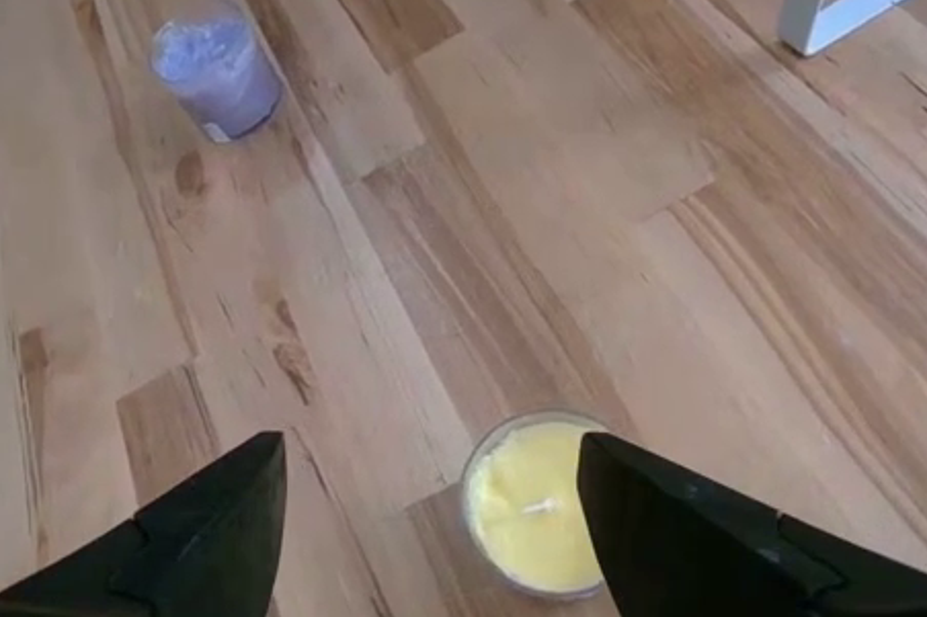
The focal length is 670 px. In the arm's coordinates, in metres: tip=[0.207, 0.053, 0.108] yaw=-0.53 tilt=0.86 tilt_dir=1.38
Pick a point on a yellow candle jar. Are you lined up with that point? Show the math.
Yellow candle jar: at (526, 523)
Spot straight below the gripper: (534, 539)
Error right in the image ~ -0.003 m
Error up in the image ~ 0.004 m
Image right, in the arm's axes = (cos(yaw), sin(yaw)) = (cos(-0.53), sin(-0.53)) = (0.863, -0.506)
Image up, in the arm's axes = (-sin(yaw), cos(yaw)) = (0.506, 0.863)
Move = error right * image right + error up * image up = -0.003 * (0.863, -0.506) + 0.004 * (0.506, 0.863) = (-0.001, 0.005) m
Target = tip + move = (0.207, 0.053) + (-0.001, 0.005) = (0.206, 0.058) m
Distance to move = sqrt((-0.001)**2 + 0.005**2) = 0.005 m
Lined up (within 0.02 m)? 0.005 < 0.02, so yes
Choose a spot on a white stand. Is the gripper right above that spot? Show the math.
White stand: at (813, 25)
Spot straight below the gripper: (534, 539)
Error right in the image ~ 0.116 m
Error up in the image ~ 0.183 m
Image right, in the arm's axes = (cos(yaw), sin(yaw)) = (cos(-0.53), sin(-0.53)) = (0.863, -0.506)
Image up, in the arm's axes = (-sin(yaw), cos(yaw)) = (0.506, 0.863)
Move = error right * image right + error up * image up = 0.116 * (0.863, -0.506) + 0.183 * (0.506, 0.863) = (0.193, 0.099) m
Target = tip + move = (0.207, 0.053) + (0.193, 0.099) = (0.400, 0.152) m
Distance to move = sqrt(0.193**2 + 0.099**2) = 0.217 m
Lined up (within 0.02 m)? 0.217 >= 0.02, so no
